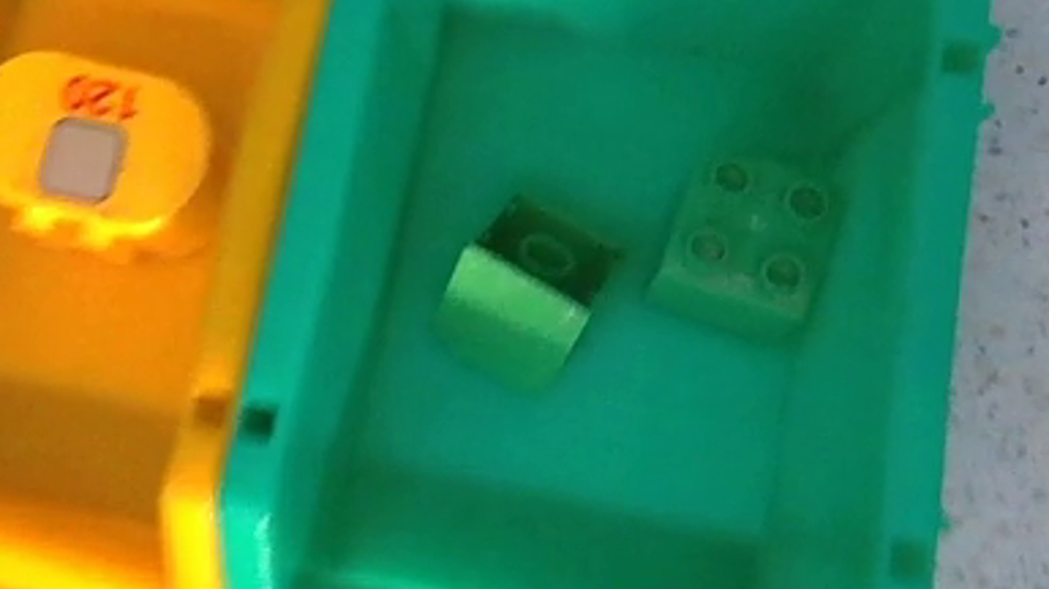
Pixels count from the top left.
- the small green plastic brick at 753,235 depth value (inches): 9
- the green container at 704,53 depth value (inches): 10
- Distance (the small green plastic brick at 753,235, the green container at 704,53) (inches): 2
